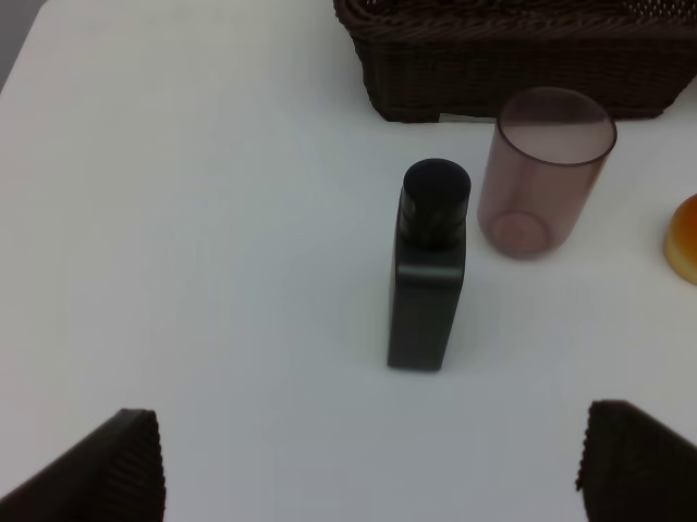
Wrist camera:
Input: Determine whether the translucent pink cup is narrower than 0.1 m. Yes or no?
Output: yes
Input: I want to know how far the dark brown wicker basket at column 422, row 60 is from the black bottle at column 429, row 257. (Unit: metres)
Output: ~0.189 m
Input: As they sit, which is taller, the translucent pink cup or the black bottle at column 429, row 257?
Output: the black bottle
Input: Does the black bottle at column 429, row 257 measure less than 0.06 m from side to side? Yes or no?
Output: yes
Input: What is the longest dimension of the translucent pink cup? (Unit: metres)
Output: ~0.107 m
